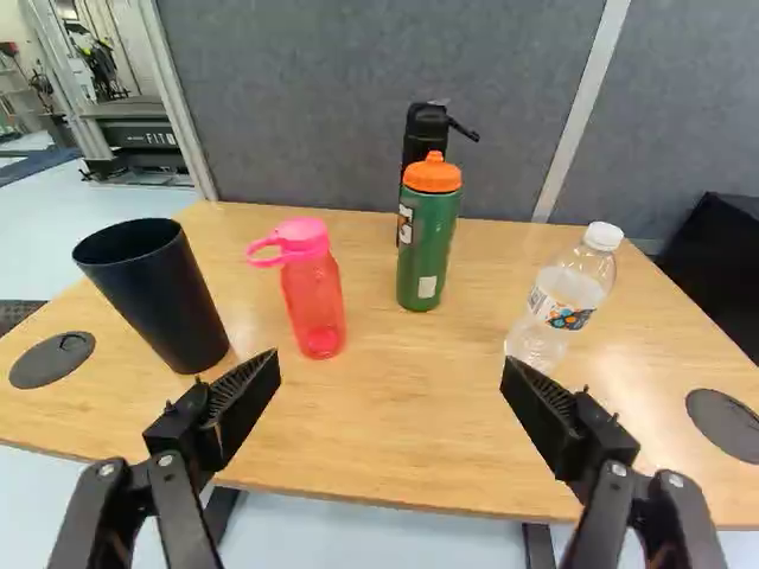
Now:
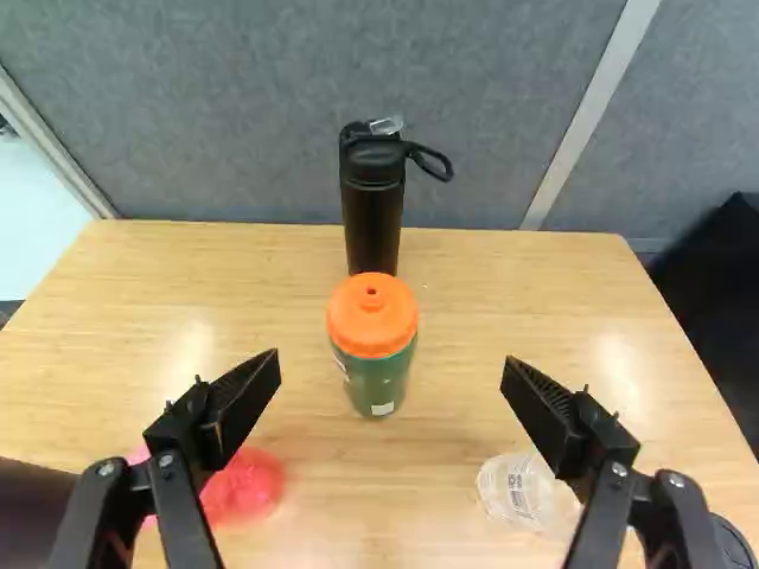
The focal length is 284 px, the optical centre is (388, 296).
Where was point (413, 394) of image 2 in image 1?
[446, 301]
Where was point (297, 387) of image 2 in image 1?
[354, 291]
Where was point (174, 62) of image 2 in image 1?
[296, 85]
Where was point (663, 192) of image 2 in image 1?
[646, 193]
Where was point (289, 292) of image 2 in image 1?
[348, 243]
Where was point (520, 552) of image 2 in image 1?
hidden
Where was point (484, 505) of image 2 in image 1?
hidden
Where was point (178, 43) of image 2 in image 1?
[302, 73]
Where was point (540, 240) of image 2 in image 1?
[549, 232]
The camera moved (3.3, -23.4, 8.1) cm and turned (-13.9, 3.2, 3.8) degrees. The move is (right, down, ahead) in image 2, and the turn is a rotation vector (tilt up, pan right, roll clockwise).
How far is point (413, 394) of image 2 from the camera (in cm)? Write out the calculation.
Match in image 1: (446, 301)
Lens distortion: small
Without the rotation = (446, 301) rotated by (13.9, -3.2, -3.8) degrees = (429, 228)
Disparity in y = 228 - 394 = -166 px
Pixels from centre = 228 - 296 = -68 px
Depth = (focal length · move down - pixels from centre · move ahead) / disparity = (284 · (-23.4) - (-68) · 8.1) / (-166) = (-6645.6 - (-550.8)) / (-166) = -6094.8 / (-166) = 36.7 cm
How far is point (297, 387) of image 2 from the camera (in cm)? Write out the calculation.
Match in image 1: (354, 291)
Lens distortion: small
Without the rotation = (354, 291) rotated by (13.9, -3.2, -3.8) degrees = (334, 223)
Disparity in y = 223 - 387 = -164 px
Pixels from centre = 223 - 296 = -73 px
Depth = (focal length · move down - pixels from centre · move ahead) / disparity = (284 · (-23.4) - (-73) · 8.1) / (-164) = (-6645.6 - (-591.3)) / (-164) = -6054.3 / (-164) = 36.9 cm
